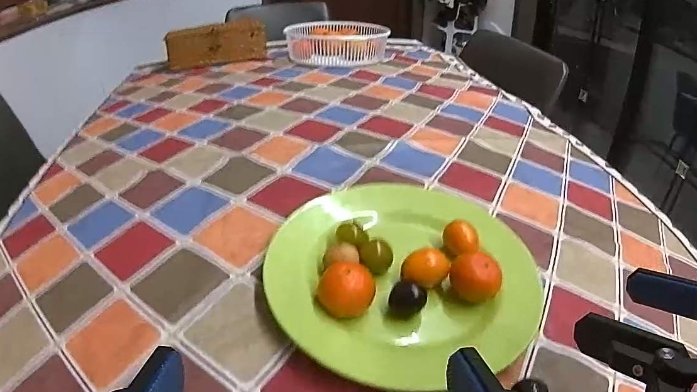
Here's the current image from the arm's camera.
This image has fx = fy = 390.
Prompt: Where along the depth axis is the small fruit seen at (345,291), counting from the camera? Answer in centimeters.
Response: 26 cm.

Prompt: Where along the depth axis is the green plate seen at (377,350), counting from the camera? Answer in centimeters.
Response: 24 cm.

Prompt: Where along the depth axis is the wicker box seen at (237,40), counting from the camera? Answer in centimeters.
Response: 85 cm.

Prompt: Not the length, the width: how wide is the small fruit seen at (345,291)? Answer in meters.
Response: 0.04 m.

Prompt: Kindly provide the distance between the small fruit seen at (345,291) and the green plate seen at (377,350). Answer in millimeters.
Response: 44 mm.

